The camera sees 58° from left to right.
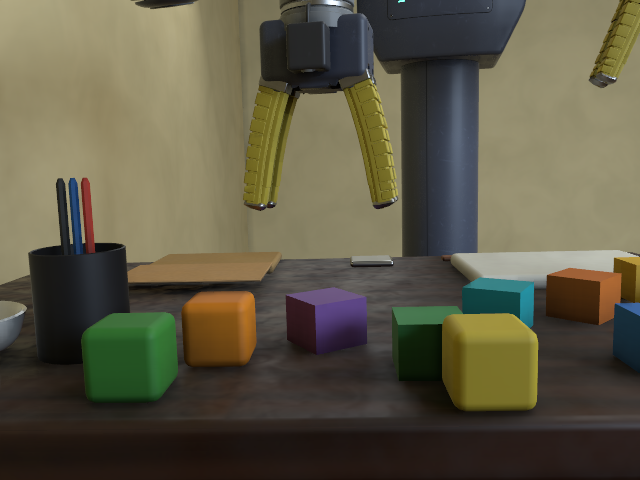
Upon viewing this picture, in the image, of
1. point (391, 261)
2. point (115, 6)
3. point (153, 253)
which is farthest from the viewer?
point (153, 253)

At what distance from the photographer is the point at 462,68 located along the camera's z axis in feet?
3.49

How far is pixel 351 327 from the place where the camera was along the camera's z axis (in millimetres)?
512

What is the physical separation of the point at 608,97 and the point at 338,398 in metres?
4.75

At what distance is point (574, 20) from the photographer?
4383 mm

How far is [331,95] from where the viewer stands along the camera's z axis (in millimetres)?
4516

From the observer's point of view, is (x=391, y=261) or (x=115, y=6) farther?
(x=115, y=6)

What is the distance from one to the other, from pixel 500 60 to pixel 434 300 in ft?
13.82

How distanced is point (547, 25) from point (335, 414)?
15.401 ft

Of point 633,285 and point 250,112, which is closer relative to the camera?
point 633,285

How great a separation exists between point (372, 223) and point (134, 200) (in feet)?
8.97

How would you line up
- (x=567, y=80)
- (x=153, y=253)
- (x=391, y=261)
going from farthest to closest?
(x=567, y=80)
(x=153, y=253)
(x=391, y=261)

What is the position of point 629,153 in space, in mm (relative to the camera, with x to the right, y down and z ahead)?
(2388, -667, 4495)

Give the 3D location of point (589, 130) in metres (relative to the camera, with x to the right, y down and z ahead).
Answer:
(2.073, -0.842, 4.483)

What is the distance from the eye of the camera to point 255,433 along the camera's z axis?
369mm

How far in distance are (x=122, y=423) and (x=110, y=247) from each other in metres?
0.22

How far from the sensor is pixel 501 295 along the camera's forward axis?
52.8cm

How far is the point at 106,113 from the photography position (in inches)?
74.36

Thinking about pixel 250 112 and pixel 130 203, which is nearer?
pixel 130 203

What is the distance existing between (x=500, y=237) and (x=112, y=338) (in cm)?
450.2

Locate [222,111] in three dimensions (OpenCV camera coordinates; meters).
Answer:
(-0.630, -0.831, 3.767)

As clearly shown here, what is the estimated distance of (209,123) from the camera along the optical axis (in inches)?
133.17

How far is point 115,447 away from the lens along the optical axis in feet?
1.23
